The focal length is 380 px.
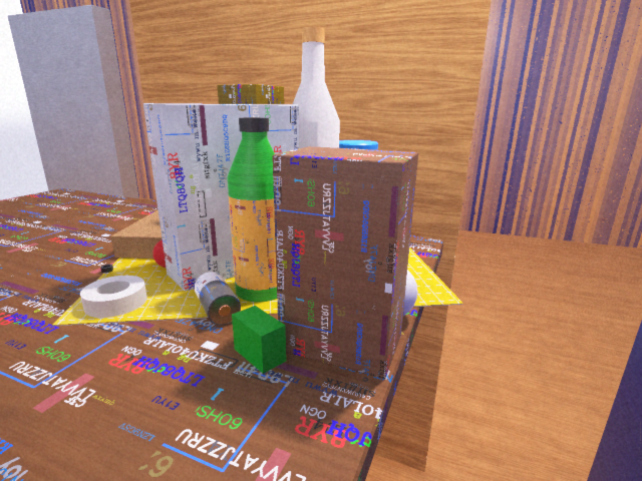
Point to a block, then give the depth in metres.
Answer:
[259,338], 0.301 metres

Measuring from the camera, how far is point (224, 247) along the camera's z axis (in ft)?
1.503

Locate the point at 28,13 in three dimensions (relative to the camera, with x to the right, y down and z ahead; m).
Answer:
(-1.624, -1.262, 2.099)

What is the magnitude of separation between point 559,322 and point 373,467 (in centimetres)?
141.0

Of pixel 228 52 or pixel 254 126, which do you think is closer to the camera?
pixel 254 126

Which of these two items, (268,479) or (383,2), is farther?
(383,2)

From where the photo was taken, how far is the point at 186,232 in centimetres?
42.3

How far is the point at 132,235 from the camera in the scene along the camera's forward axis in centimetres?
52.4

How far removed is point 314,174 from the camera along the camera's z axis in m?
0.272

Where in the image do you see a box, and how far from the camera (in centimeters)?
[343, 253], 28.3 centimeters

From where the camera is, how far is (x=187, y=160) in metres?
0.402

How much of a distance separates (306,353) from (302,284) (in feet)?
0.216

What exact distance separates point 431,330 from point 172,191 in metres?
0.830

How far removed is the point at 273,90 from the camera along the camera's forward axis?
20.97 inches

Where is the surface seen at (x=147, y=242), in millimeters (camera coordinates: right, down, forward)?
(-240, 2, 523)

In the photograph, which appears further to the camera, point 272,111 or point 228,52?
point 228,52

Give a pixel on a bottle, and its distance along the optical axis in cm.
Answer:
[253,212], 38.4 cm

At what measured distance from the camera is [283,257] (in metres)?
0.305

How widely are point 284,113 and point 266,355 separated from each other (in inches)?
11.53

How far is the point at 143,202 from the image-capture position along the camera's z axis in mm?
837
